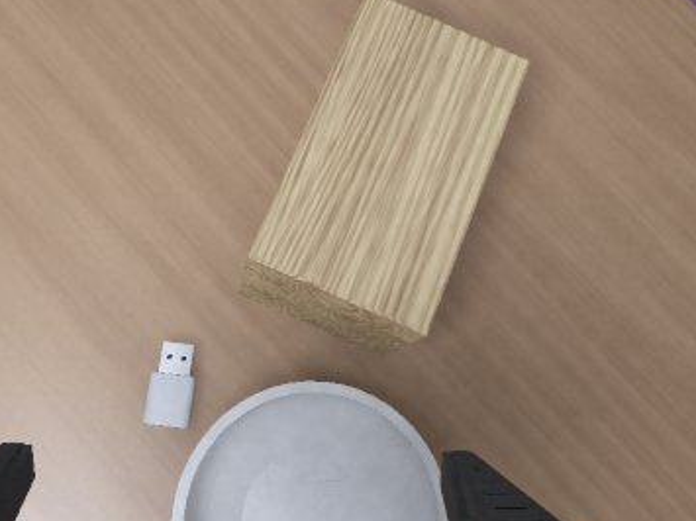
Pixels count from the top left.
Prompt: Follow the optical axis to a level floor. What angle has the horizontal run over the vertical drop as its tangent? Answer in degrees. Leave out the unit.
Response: 15

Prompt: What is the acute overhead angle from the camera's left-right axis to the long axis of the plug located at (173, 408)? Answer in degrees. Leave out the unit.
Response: 84

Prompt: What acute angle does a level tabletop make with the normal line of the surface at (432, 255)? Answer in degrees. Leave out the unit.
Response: 90

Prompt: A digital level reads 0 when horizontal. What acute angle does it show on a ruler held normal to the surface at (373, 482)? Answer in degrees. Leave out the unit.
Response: 59

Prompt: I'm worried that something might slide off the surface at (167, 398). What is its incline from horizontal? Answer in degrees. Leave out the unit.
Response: 0

